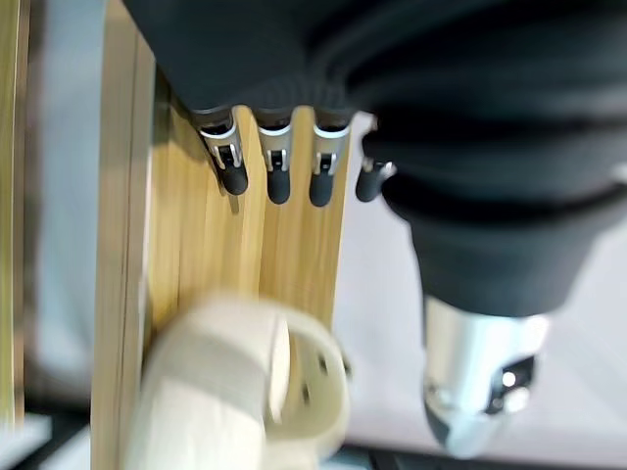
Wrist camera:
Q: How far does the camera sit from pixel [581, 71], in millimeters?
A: Around 38 mm.
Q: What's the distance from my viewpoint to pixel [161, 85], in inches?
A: Maybe 3.8 in.
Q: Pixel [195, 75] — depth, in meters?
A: 0.077 m from the camera.
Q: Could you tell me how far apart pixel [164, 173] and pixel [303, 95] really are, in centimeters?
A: I'd say 5.9 cm.
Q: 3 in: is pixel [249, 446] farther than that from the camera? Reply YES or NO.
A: YES
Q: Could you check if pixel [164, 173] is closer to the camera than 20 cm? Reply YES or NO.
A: YES
